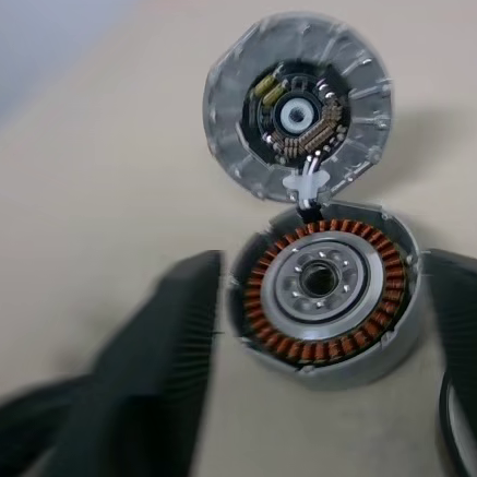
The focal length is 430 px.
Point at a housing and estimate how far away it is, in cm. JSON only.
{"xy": [321, 282], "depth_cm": 19.4}
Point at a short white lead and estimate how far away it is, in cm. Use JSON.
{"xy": [303, 186], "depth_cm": 21.9}
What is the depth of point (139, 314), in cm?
7.4
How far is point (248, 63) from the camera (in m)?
0.20
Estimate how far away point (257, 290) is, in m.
0.20
